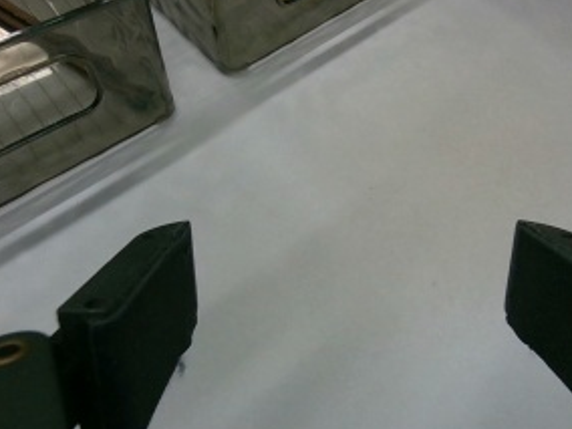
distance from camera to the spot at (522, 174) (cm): 22.4
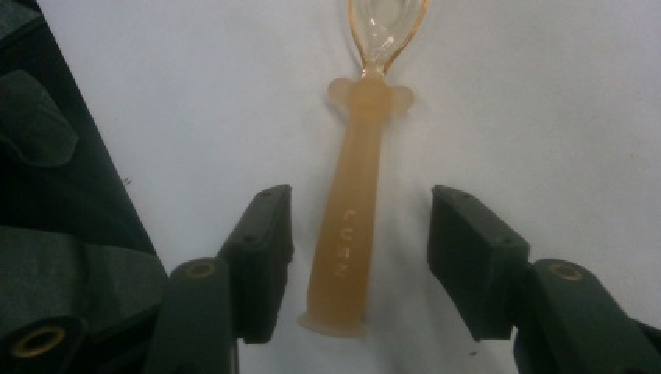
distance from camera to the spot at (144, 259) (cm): 18.3
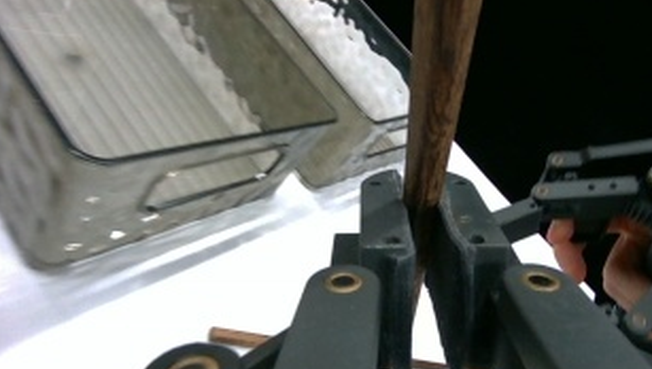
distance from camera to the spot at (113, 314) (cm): 21.4
